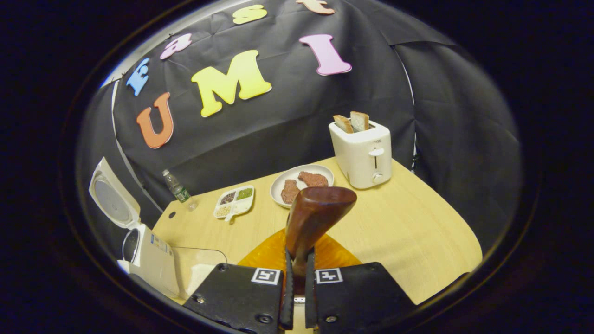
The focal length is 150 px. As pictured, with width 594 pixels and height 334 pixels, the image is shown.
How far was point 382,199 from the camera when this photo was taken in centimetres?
31.7

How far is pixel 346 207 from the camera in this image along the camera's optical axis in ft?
0.221

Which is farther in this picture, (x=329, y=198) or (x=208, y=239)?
(x=208, y=239)

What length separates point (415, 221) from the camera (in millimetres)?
221

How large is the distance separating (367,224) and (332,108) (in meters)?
0.544

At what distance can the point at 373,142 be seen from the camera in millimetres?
292

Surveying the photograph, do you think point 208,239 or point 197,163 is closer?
point 208,239

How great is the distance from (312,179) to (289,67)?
0.550 meters

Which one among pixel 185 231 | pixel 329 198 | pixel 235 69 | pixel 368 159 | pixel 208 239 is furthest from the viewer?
pixel 235 69

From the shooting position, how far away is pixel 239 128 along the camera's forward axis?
604mm

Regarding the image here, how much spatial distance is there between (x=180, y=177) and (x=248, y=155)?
0.471 m

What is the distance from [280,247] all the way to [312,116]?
608mm

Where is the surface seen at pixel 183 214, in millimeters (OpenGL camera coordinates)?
(-531, -233, -508)

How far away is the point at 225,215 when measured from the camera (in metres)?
0.426

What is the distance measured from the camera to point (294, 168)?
0.529 m

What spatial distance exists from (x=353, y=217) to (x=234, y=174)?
23.61 inches

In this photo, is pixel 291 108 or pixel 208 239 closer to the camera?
pixel 208 239

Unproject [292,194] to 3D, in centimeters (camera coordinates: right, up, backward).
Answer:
(-1.6, -7.8, -42.5)

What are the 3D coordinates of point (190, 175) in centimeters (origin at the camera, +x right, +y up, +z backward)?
(-58.9, -3.1, -66.5)

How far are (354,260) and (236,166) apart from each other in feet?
2.271

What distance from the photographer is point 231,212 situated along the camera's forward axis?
0.430 m

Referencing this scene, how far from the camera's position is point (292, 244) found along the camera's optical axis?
0.295 ft

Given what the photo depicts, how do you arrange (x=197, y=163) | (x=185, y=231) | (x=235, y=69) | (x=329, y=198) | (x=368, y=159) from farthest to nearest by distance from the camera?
(x=197, y=163), (x=235, y=69), (x=185, y=231), (x=368, y=159), (x=329, y=198)
